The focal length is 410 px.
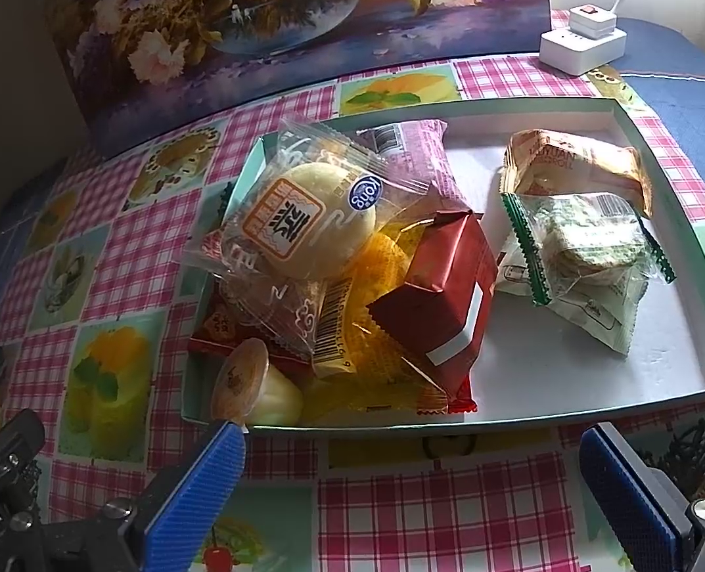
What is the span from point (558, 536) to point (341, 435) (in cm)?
11.2

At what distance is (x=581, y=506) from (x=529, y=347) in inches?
3.38

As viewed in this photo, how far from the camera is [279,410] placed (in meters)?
0.182

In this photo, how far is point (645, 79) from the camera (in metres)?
0.290

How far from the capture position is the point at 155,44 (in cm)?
37.3

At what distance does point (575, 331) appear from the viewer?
187 millimetres

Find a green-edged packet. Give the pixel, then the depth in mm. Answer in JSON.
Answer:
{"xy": [585, 248], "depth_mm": 167}

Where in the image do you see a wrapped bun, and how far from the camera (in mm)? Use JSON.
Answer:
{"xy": [303, 222], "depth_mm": 170}

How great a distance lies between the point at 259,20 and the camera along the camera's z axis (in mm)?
356

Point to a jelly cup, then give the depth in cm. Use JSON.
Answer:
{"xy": [244, 380], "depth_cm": 18.4}

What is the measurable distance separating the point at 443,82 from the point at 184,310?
0.303 metres

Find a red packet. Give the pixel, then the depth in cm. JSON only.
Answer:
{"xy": [440, 295], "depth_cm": 15.9}

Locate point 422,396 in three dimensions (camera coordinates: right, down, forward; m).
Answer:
(0.030, 0.048, 0.171)

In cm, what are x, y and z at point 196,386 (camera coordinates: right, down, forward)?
(-8.9, 5.5, 21.1)

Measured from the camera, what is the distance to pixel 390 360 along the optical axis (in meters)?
0.175

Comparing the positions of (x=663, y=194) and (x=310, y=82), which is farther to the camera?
(x=310, y=82)

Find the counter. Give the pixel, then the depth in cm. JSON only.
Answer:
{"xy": [440, 551], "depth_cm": 15.2}

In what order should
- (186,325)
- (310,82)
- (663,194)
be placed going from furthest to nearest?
(310,82)
(186,325)
(663,194)

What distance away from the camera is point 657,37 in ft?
1.100

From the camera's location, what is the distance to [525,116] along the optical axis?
269 millimetres

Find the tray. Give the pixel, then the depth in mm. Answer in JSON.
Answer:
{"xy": [690, 236], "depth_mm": 169}

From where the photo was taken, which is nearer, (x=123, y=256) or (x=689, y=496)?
(x=689, y=496)
